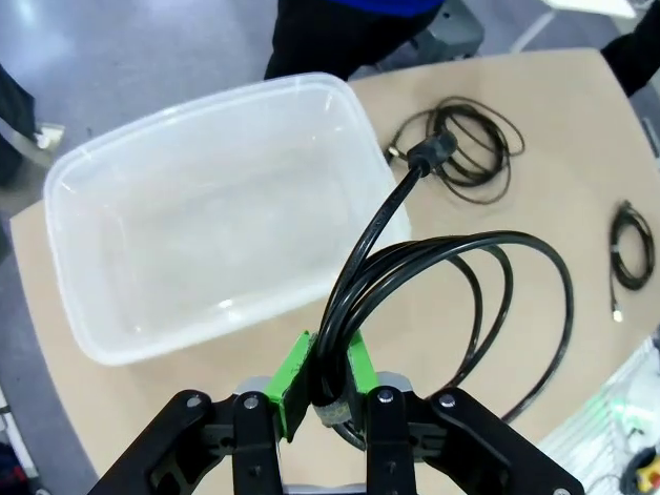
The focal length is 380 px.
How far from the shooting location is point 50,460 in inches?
39.93

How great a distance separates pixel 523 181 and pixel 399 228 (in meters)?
0.308

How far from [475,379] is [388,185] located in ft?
0.967

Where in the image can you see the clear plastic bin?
(205,207)

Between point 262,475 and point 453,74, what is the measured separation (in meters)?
0.612

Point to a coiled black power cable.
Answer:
[436,282]

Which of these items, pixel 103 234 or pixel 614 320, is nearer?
pixel 103 234

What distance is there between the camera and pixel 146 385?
39.0 centimetres

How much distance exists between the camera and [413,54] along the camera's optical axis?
4.368 feet

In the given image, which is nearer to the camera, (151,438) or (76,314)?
(151,438)

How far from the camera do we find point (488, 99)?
549mm

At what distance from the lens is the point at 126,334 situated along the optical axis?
37.2 cm

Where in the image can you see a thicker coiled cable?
(628, 244)

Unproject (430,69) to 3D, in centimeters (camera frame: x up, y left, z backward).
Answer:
(27.8, -15.7, -53.8)

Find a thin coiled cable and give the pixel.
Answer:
[468, 145]

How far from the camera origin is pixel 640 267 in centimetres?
56.5

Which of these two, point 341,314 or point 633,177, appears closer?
point 341,314

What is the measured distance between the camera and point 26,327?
43.37 inches

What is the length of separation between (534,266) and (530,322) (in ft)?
0.273

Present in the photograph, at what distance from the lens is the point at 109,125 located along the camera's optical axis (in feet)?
4.210

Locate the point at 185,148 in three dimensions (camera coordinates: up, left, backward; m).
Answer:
(0.110, 0.160, -0.392)
